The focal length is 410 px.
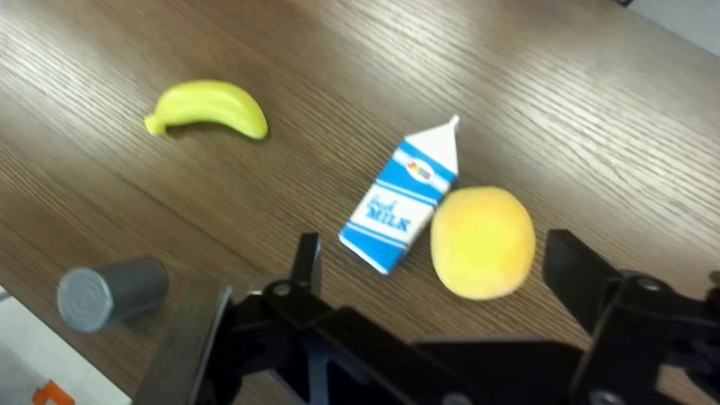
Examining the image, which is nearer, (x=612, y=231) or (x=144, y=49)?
(x=612, y=231)

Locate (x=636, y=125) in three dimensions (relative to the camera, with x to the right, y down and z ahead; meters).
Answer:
(0.188, -0.054, 0.283)

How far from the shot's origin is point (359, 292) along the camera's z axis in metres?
0.323

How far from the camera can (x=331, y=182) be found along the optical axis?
1.068 feet

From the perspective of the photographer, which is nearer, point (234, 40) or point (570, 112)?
point (570, 112)

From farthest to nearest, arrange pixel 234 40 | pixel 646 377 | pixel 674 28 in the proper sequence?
pixel 234 40, pixel 674 28, pixel 646 377

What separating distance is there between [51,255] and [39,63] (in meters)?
0.176

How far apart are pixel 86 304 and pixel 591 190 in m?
0.362

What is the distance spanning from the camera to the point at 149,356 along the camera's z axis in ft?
1.186

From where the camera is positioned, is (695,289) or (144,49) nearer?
(695,289)

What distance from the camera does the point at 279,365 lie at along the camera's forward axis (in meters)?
0.108

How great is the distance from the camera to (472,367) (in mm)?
87

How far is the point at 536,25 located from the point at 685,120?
0.118 metres

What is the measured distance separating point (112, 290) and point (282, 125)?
0.172 meters

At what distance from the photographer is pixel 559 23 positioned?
0.957ft

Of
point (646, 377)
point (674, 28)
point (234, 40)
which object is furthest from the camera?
point (234, 40)

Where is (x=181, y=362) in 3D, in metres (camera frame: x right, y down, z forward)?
(-0.037, 0.032, 0.085)

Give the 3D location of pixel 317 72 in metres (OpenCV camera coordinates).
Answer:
(-0.035, -0.104, 0.326)

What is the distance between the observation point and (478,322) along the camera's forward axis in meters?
0.307

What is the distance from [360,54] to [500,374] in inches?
11.04

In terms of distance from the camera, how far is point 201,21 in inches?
13.57

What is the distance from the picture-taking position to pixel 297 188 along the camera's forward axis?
0.331m

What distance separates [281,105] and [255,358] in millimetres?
259
